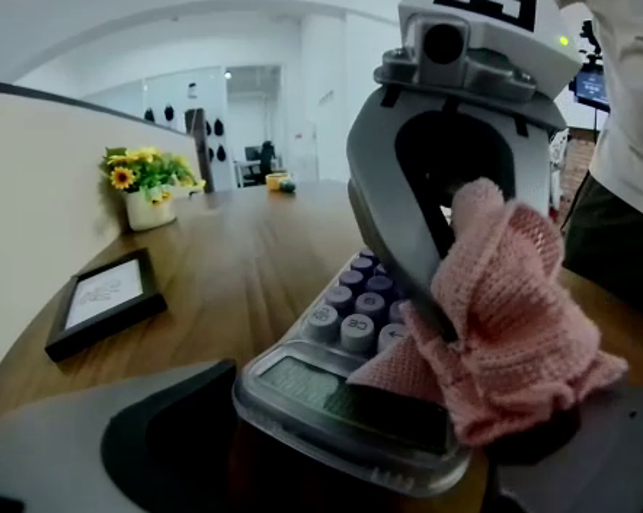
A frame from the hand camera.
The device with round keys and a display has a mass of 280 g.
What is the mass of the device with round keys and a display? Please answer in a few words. 280 g
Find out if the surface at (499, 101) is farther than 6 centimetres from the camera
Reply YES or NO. YES.
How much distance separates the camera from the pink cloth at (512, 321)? 4.6 centimetres.
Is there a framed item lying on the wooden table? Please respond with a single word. Yes
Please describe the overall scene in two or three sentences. A robotic arm is positioned above a wooden table, with a pink knitted cloth at its gripper and a device with round keys and a display beneath it. A black-framed item and a pot of yellow flowers are on the left side of the table. The background shows a bright room with white walls, and part of a person is visible at the right.
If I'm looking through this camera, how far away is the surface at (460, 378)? 6.0 centimetres.
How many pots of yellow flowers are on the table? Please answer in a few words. One pot
